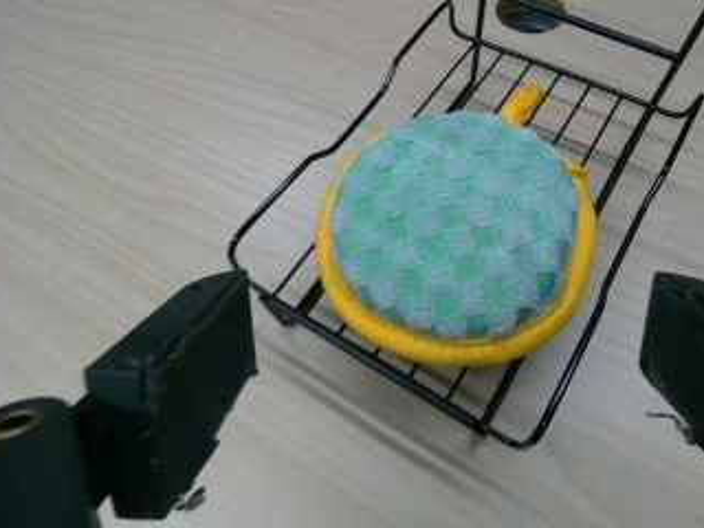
Prompt: What would you say the width of the round pot holder is (centimetres)? Tell me briefly.
Response: 11.9 centimeters

